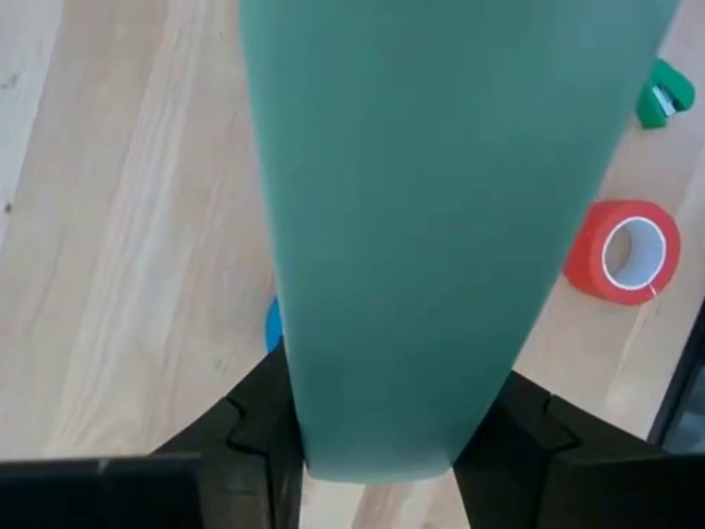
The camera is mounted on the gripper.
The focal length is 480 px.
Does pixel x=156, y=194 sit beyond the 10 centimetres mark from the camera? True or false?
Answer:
true
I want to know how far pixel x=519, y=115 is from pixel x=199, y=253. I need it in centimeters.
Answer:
The real-world distance between pixel x=519, y=115 and pixel x=199, y=253 is approximately 23.3 centimetres.
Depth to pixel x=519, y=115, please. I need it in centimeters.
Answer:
Along the camera's viewing axis, pixel x=519, y=115 is 4.2 centimetres out.
